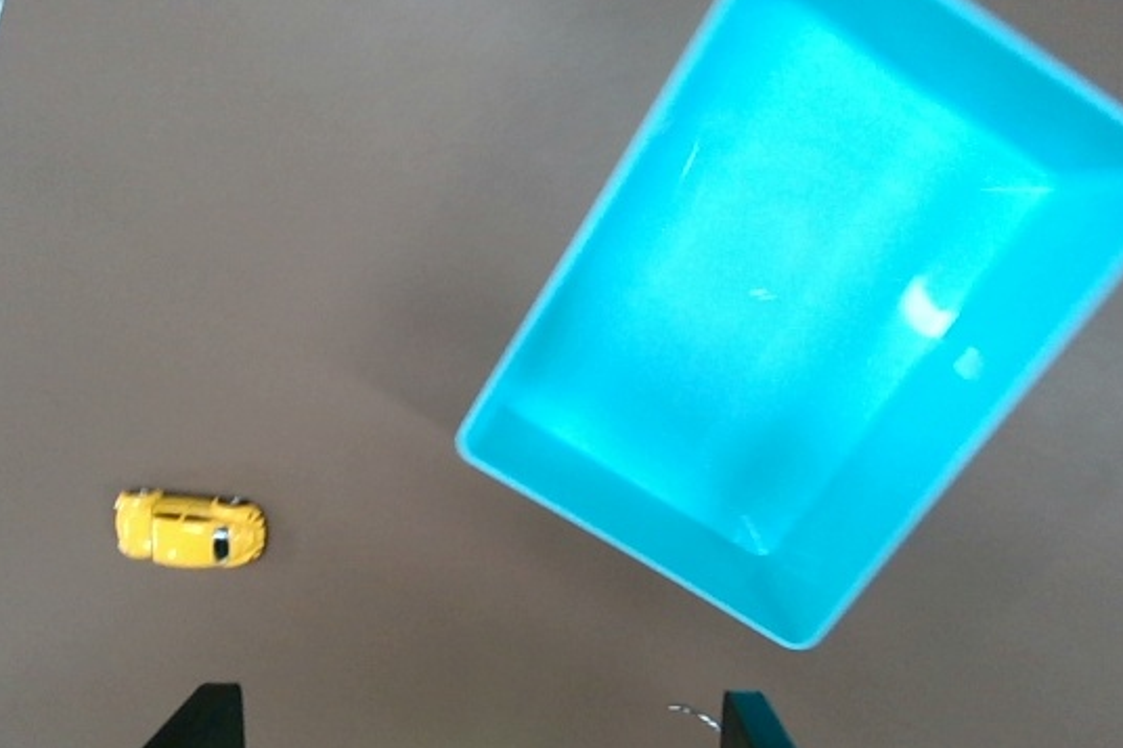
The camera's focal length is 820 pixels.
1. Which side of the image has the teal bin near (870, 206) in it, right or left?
right
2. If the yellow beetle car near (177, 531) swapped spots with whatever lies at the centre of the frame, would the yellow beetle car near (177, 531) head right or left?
right
